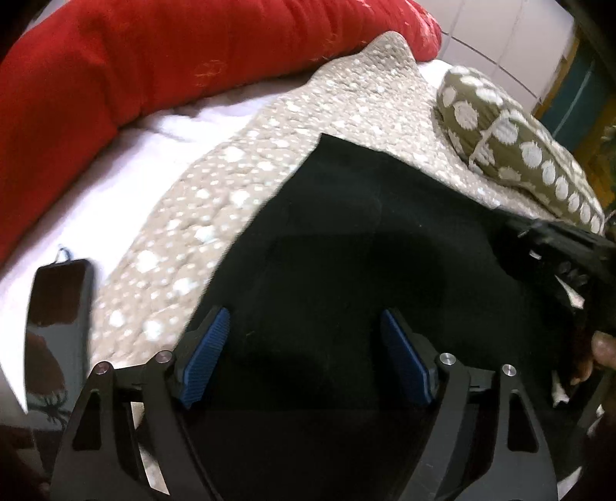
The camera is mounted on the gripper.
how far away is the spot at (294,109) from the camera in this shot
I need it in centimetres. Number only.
20.4
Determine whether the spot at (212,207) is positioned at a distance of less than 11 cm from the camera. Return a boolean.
false
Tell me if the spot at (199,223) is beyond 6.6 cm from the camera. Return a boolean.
true
